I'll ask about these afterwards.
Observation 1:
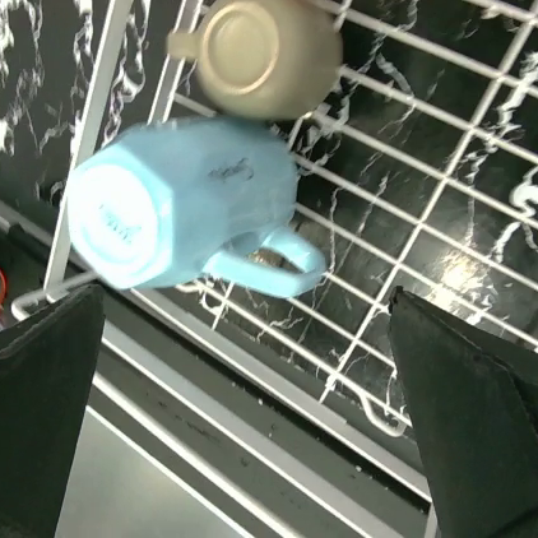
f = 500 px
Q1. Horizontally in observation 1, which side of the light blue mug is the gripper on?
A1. Right

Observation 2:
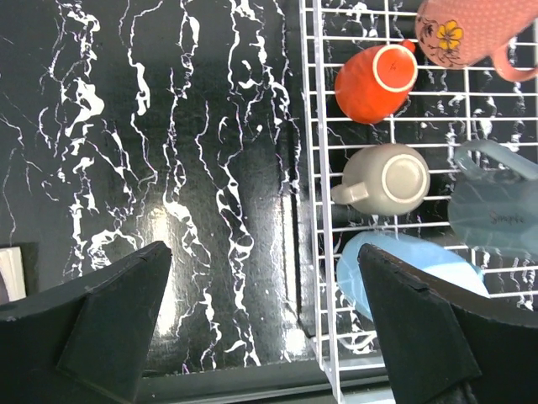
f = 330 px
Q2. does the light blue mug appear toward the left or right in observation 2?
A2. Right

